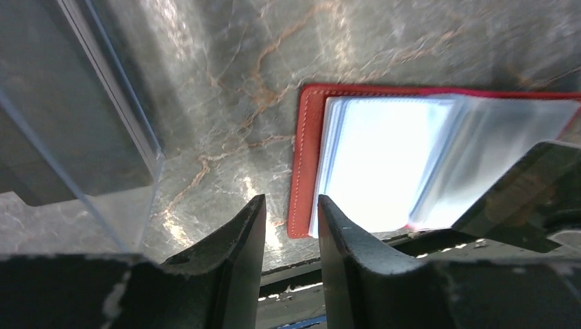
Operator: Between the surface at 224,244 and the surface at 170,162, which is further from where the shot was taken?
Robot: The surface at 170,162
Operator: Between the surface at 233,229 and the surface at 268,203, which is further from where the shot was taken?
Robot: The surface at 268,203
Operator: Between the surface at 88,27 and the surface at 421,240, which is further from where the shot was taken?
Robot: The surface at 421,240
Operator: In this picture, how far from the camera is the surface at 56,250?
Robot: 17.7 cm
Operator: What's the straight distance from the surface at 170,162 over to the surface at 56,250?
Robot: 9.9 cm
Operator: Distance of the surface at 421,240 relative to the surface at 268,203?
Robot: 14.3 cm
